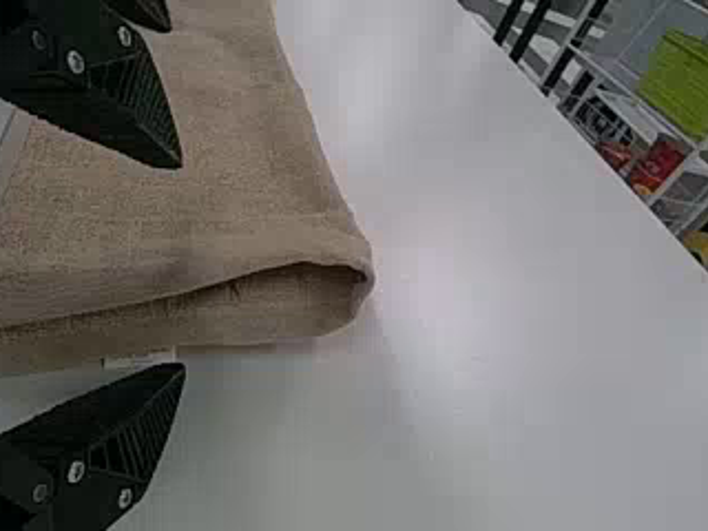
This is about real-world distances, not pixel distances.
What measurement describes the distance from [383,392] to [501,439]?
6.4 cm

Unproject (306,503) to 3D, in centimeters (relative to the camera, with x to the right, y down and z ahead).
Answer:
(-1.9, 9.4, 19.0)

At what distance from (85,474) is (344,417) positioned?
0.392ft

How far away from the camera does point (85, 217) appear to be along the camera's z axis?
21.7cm

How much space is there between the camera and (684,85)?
4.537ft

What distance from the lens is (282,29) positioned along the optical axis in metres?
0.518

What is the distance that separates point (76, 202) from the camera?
0.223m

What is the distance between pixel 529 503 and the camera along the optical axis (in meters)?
0.220

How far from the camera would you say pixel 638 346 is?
325 millimetres

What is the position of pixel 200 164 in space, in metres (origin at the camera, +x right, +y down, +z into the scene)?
(-0.086, -0.056, 0.269)

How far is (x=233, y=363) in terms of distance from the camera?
0.728ft

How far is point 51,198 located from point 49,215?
0.013m

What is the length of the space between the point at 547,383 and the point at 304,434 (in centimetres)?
15.0

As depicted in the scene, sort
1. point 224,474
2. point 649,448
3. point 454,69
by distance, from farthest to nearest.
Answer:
1. point 454,69
2. point 649,448
3. point 224,474

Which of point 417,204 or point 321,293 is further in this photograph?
point 417,204

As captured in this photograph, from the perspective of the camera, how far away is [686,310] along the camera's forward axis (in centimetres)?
37.2

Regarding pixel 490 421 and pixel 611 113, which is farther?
pixel 611 113
